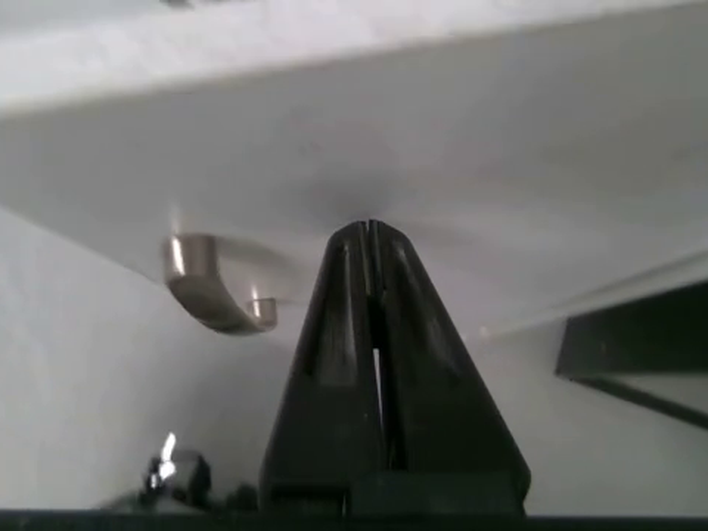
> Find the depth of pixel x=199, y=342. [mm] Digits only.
813
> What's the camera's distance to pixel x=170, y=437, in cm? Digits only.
77.7
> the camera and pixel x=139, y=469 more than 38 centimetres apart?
yes
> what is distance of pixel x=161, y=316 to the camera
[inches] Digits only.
32.2
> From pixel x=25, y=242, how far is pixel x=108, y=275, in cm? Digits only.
16.9
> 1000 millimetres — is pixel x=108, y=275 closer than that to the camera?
yes
